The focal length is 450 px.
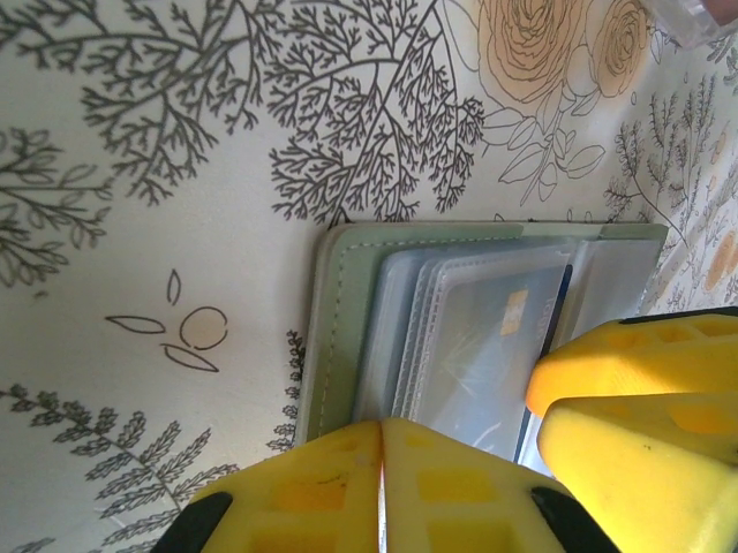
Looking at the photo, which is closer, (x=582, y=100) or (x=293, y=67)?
(x=293, y=67)

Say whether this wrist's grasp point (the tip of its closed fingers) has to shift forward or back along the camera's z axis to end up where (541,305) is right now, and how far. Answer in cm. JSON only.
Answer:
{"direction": "forward", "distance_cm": 2.2}

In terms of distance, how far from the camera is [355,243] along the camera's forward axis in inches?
3.06

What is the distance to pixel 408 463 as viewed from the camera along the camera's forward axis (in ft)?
0.235

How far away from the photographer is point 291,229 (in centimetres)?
7.2

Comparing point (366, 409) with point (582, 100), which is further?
point (582, 100)

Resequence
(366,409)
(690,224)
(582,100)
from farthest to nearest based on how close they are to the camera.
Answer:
(690,224), (582,100), (366,409)

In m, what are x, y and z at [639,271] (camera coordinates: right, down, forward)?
(0.098, -0.002, 0.163)

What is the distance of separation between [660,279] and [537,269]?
13.7cm

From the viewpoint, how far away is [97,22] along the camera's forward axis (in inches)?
1.89

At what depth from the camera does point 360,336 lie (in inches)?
3.30

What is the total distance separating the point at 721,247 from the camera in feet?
0.866

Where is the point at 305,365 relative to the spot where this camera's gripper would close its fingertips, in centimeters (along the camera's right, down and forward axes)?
(-1.4, -1.8, -1.0)

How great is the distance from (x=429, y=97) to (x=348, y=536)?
71 millimetres

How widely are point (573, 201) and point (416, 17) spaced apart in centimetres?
7.8

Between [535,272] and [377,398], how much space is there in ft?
0.164

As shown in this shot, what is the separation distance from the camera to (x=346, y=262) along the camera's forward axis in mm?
77

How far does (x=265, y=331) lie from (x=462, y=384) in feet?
0.165

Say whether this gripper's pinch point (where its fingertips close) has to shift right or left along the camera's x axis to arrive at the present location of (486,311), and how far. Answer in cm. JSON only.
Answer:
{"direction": "right", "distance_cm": 2.3}

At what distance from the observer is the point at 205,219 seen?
6.3 cm

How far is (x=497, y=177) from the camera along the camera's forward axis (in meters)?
0.102

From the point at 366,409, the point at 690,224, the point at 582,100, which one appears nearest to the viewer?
the point at 366,409

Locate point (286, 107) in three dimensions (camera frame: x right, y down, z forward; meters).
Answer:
(-0.013, -0.025, 0.065)

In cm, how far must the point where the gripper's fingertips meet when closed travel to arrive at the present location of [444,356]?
2.2

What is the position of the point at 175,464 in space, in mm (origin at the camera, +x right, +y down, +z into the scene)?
(-32, 31, 73)

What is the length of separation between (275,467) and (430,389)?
3.8 centimetres
